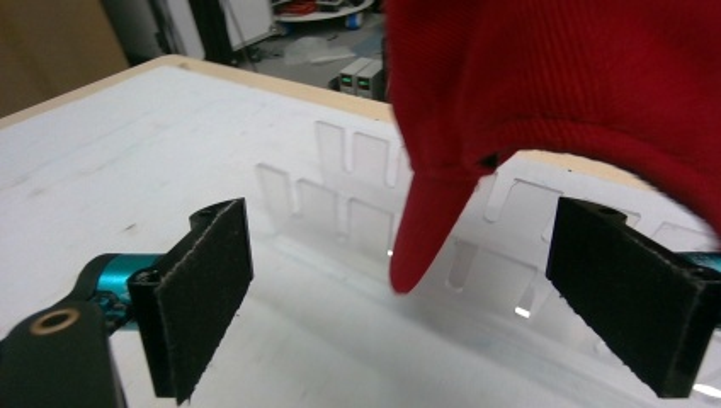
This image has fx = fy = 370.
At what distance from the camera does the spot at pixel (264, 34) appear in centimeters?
264.1cm.

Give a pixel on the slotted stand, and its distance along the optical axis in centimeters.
(357, 204), 21.5cm

